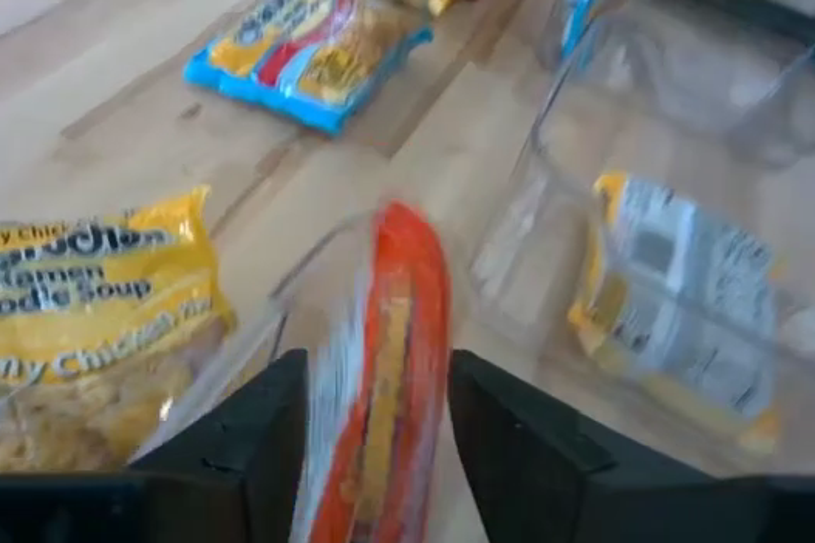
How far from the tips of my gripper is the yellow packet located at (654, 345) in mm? That's about 208 millimeters.
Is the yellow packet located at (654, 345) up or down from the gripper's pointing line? Go down.
